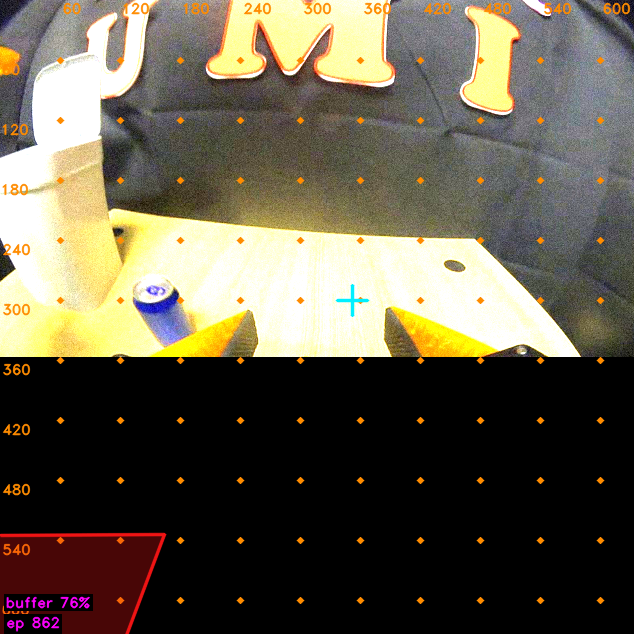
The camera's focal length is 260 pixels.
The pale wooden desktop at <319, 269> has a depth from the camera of 44.7 cm.
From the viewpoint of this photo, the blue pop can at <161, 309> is 19.3 cm away.
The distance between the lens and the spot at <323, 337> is 28.3 cm.
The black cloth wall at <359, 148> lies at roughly 49.2 cm from the camera.
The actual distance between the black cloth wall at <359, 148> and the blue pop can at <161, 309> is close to 43.9 cm.
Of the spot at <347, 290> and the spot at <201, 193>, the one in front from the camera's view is the spot at <347, 290>.
